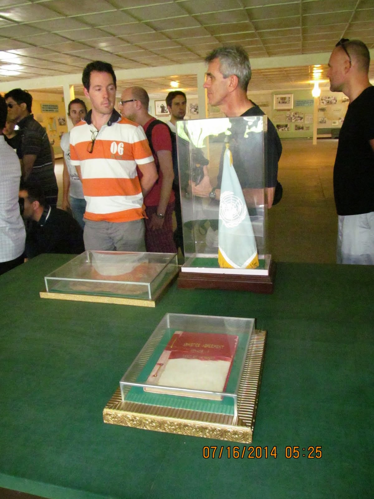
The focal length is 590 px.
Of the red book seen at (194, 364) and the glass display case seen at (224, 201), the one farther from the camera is the glass display case.
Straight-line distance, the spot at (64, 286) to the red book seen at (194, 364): 0.7 meters.
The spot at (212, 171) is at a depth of 2.1 meters.
